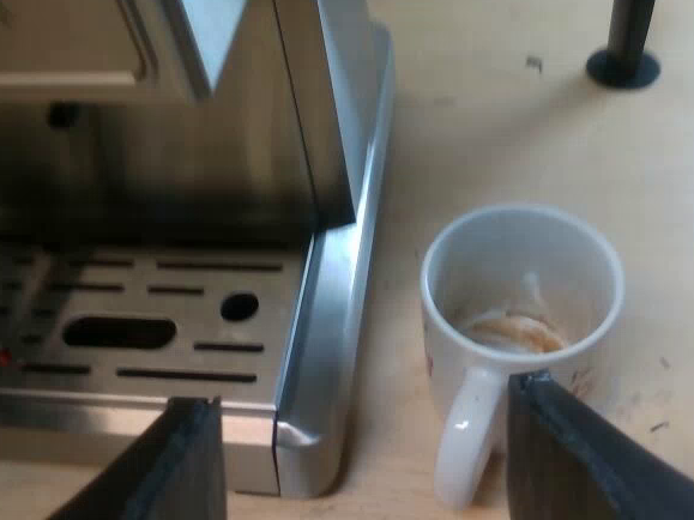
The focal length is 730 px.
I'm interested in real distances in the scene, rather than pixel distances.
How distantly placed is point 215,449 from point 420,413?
261 mm

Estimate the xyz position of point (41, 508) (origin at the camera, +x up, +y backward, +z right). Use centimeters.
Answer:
(-12.2, -36.1, -15.0)

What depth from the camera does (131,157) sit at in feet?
1.239

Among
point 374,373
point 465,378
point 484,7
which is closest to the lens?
point 465,378

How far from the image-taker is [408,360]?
1.281ft

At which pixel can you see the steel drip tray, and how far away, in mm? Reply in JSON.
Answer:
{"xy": [134, 333], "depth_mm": 359}

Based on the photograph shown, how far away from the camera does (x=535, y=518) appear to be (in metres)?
0.110

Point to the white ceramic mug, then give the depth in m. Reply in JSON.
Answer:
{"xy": [518, 267], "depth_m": 0.350}

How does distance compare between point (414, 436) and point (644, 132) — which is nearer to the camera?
point (414, 436)

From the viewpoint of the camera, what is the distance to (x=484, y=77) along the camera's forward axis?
1.733 feet

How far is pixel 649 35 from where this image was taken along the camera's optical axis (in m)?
0.536

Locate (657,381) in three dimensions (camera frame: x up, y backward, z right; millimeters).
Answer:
(-61, -367, 155)

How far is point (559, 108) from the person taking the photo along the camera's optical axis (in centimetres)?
49.9

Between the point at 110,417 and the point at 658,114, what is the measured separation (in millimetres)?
385

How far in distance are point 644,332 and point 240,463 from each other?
0.716 feet

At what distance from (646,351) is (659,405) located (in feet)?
0.101

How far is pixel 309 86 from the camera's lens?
327 millimetres

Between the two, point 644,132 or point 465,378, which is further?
point 644,132

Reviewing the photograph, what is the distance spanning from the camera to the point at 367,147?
16.60 inches
